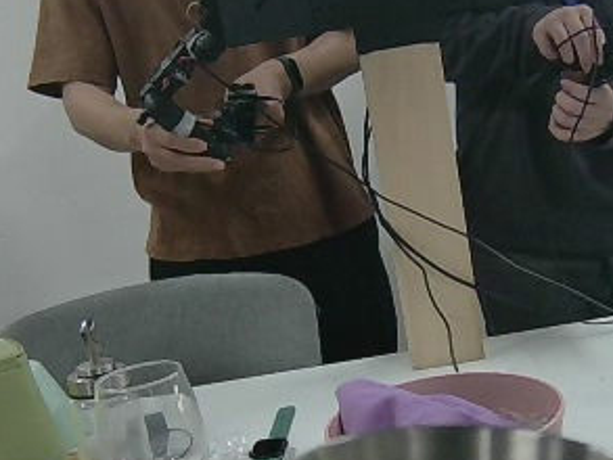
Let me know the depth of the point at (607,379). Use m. 1.06
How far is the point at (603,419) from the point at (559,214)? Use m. 0.60
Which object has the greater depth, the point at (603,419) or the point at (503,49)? point at (503,49)
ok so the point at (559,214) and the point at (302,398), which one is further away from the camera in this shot point at (559,214)
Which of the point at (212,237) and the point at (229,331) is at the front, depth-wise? point at (229,331)
